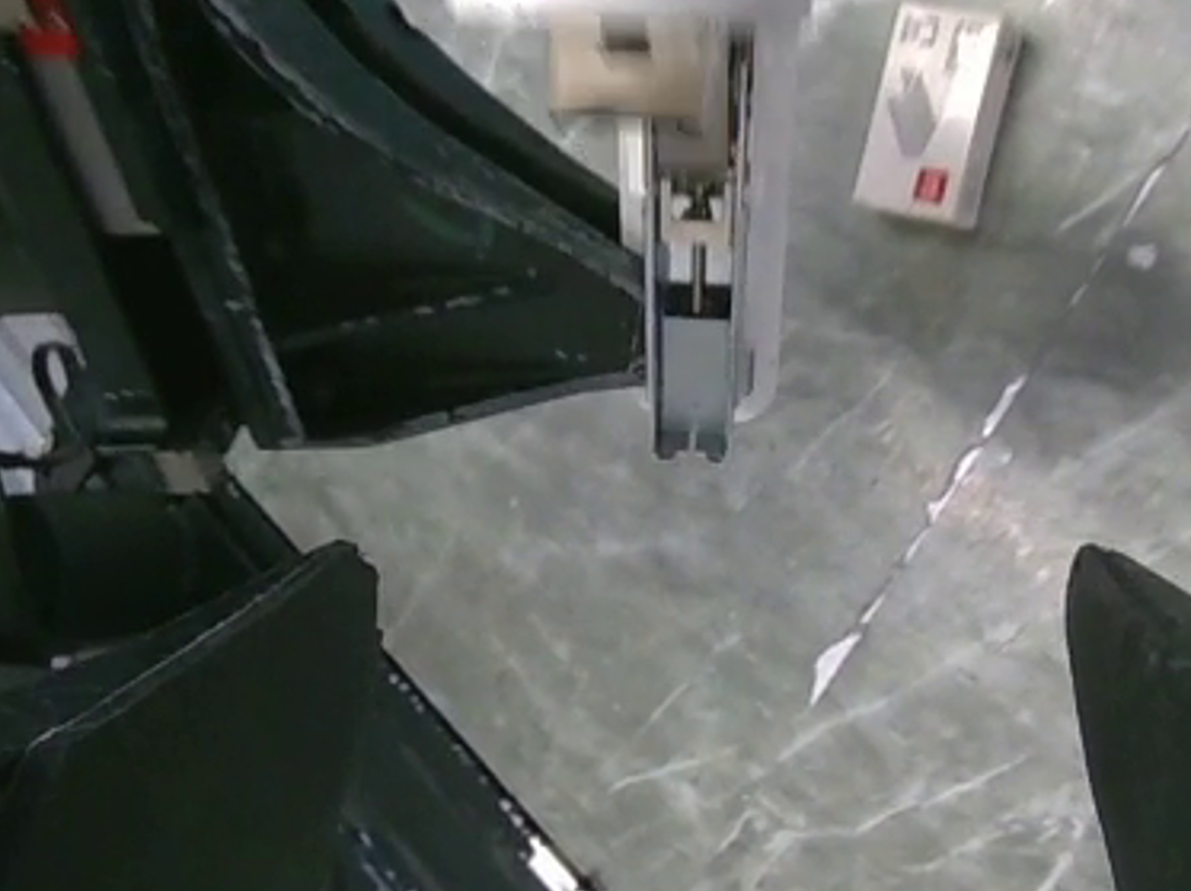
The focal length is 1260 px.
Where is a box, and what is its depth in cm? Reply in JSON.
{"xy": [949, 65], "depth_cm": 31.9}
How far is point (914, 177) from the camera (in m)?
0.323
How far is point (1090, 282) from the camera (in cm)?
31.6
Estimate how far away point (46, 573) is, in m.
0.435
